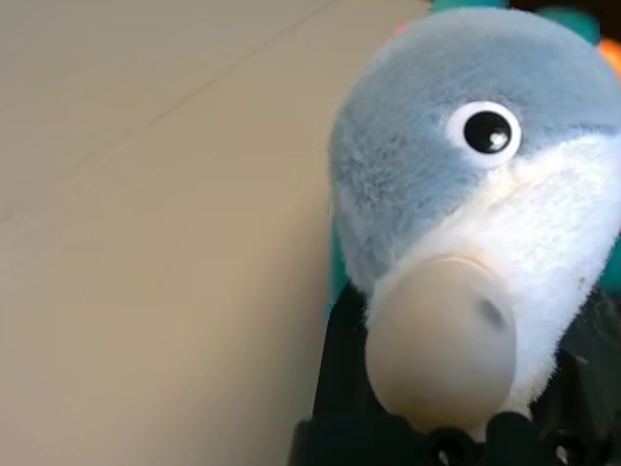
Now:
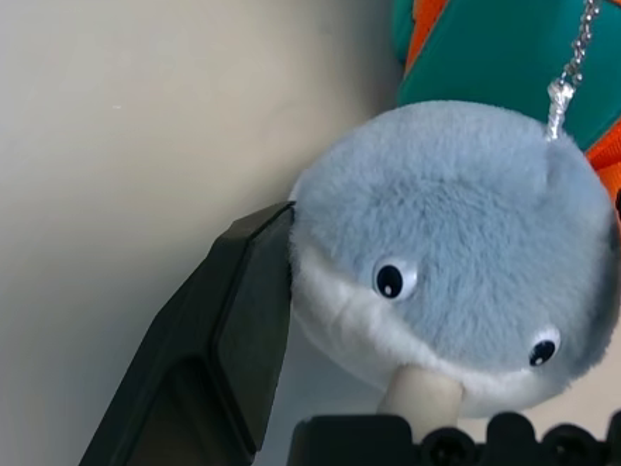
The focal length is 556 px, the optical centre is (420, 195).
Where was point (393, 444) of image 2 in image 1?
on the gripper
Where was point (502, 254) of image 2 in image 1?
out of view
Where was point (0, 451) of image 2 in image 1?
out of view
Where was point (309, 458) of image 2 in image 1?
on the gripper
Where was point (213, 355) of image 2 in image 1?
on the gripper
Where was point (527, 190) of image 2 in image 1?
out of view
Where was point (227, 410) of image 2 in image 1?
on the gripper
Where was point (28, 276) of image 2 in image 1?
out of view
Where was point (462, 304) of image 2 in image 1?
out of view
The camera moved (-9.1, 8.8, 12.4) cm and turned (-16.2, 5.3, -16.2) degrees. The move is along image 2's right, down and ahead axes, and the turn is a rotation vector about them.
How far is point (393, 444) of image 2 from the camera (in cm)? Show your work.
In image 1: it moves with the camera, so can't triangulate
Estimated depth ≈ 6.7 cm
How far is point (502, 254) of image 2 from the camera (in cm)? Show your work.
In image 1: out of view, so can't triangulate
Estimated depth ≈ 10.6 cm
